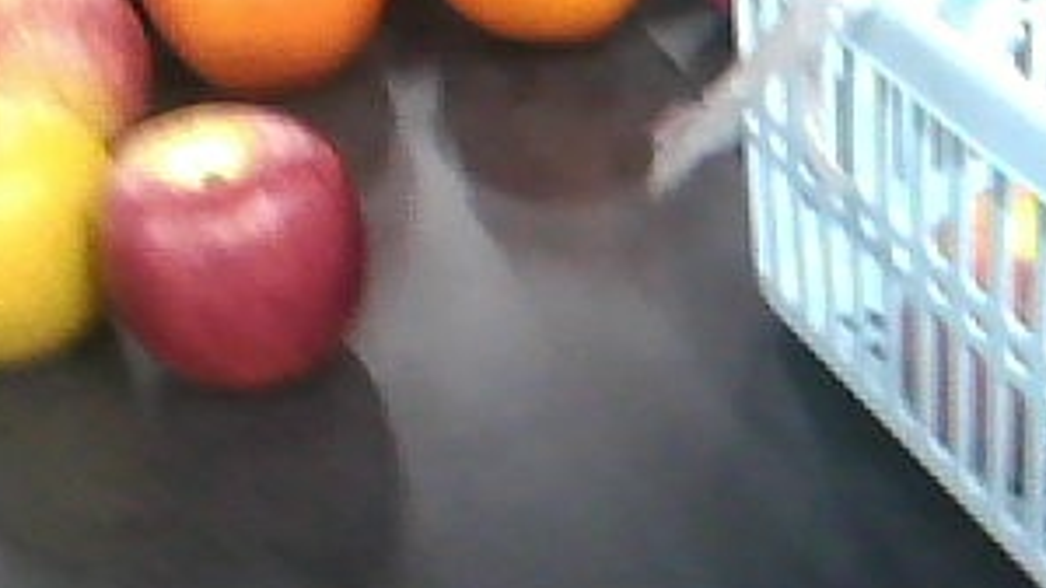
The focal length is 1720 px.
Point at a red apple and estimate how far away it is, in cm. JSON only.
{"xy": [232, 246], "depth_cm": 49.0}
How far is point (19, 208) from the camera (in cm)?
50.5
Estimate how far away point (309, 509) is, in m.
0.486
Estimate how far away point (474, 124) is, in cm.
65.7
